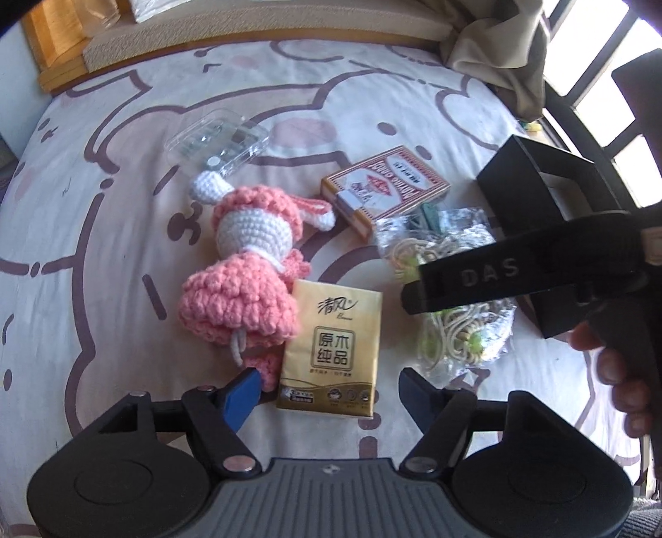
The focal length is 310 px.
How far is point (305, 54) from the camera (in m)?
0.308
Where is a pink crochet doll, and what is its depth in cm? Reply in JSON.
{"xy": [240, 303], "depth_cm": 13.4}
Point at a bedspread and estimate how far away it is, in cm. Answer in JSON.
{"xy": [102, 232], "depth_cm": 19.1}
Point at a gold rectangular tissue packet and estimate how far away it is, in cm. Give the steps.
Pixel: (329, 365)
Edges: (287, 343), (377, 353)
Size in the image = √((377 − 287)² + (353 − 343)²) = 91 px
Physical size ≈ 4.2 cm
Distance = focal length × physical size ÷ size in the image = 310 × 4.2 ÷ 91 = 14.3 cm
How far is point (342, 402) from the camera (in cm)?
13.5
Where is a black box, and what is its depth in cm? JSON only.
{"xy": [534, 186], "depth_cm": 20.6}
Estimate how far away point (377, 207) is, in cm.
20.8
